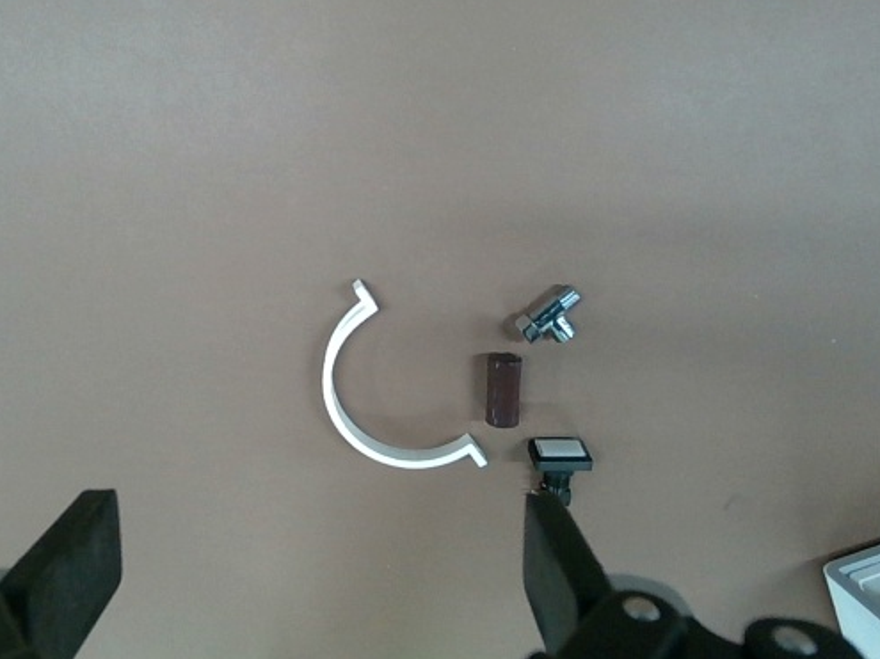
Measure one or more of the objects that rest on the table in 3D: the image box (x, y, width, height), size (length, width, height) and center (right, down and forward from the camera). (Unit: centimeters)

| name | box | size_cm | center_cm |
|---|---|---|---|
| shiny metal pipe fitting | [514, 286, 67, 57] | [5.8, 4.1, 1.7] | [9.8, -1.0, 61.5] |
| dark brown cylinder | [485, 352, 38, 76] | [6.3, 2.8, 2.0] | [5.4, 5.2, 62.6] |
| white curved plastic part | [322, 279, 165, 190] | [20.0, 9.2, 2.1] | [-5.1, 6.2, 61.5] |

